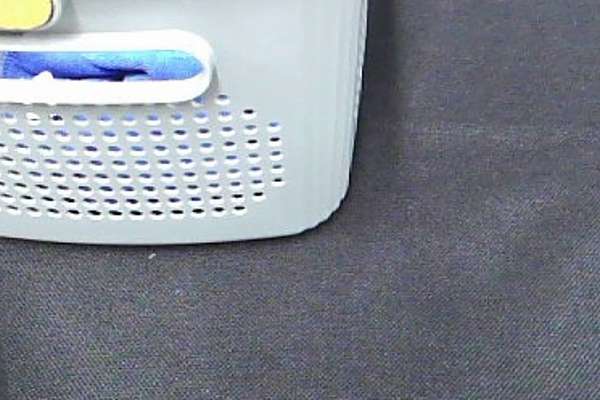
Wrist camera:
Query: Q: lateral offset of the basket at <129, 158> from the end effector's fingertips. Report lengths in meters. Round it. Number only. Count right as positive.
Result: -0.08
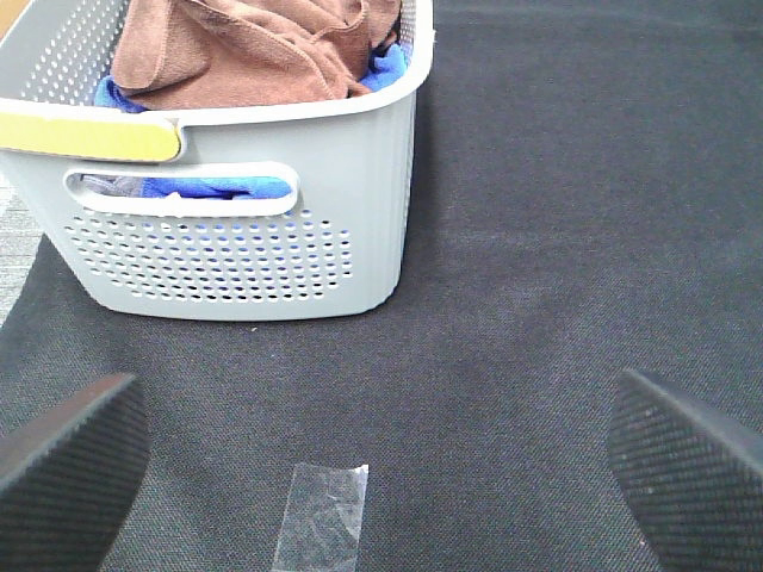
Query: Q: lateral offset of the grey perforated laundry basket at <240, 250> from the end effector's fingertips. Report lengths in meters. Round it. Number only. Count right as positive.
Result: -0.08
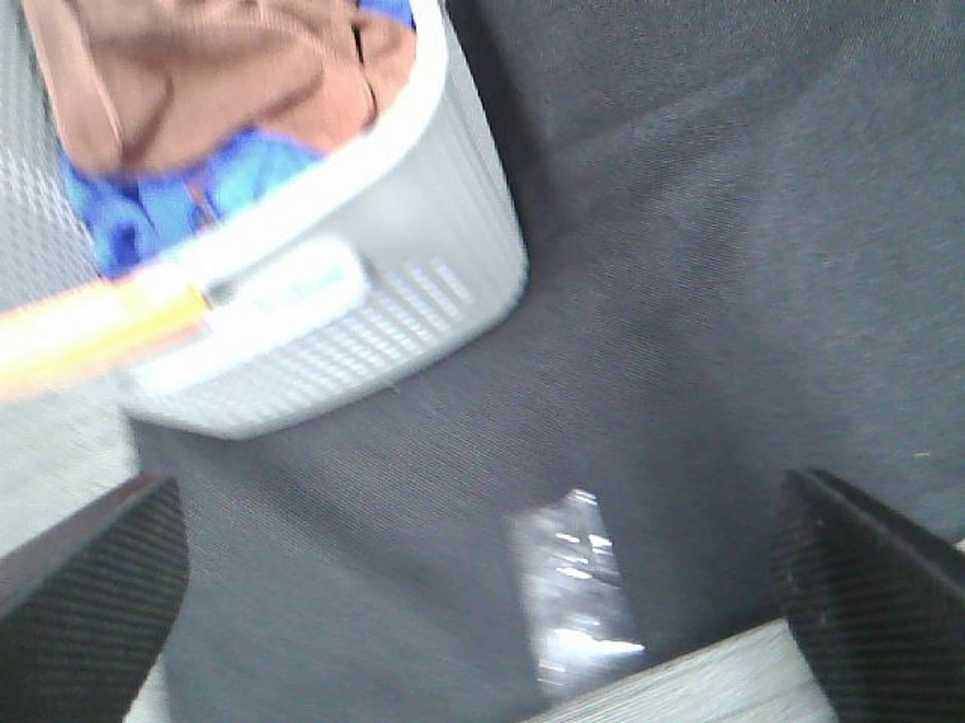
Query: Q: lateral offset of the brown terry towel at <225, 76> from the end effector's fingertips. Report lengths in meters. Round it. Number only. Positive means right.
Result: -0.14
